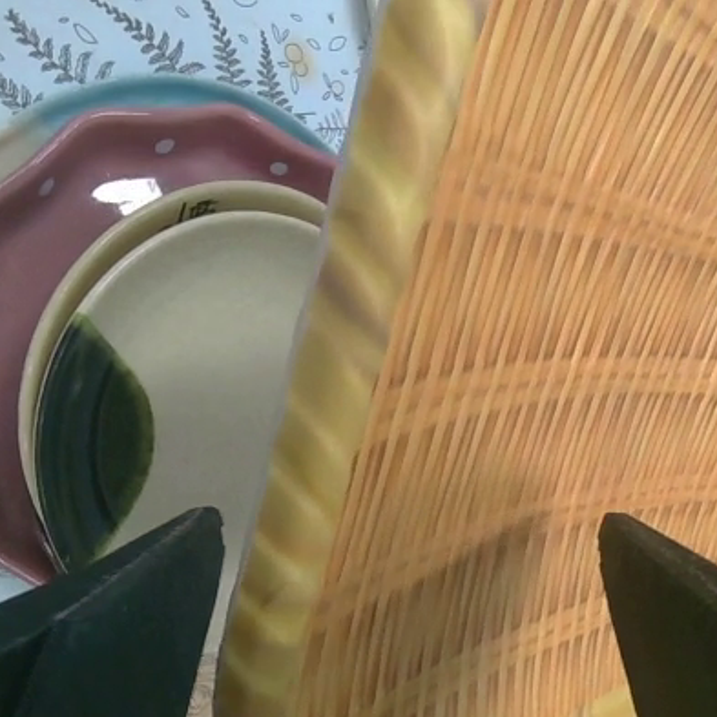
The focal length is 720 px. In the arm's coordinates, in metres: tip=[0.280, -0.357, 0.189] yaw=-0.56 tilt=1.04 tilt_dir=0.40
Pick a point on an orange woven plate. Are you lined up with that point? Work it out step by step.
Orange woven plate: at (635, 236)
Spot straight below the gripper: (409, 529)
Error right in the image ≈ 0.025 m
Error up in the image ≈ 0.058 m
Image right, in the arm's axes = (cos(yaw), sin(yaw)) = (cos(-0.56), sin(-0.56)) = (0.847, -0.531)
Image up, in the arm's axes = (-sin(yaw), cos(yaw)) = (0.531, 0.847)
Move = error right × image right + error up × image up = 0.025 × (0.847, -0.531) + 0.058 × (0.531, 0.847) = (0.052, 0.036) m
New position = tip + move = (0.280, -0.357) + (0.052, 0.036) = (0.332, -0.321) m
Distance to move = √(0.052² + 0.036²) = 0.063 m
Lined up (within 0.02 m)? 0.063 ≥ 0.02, so no
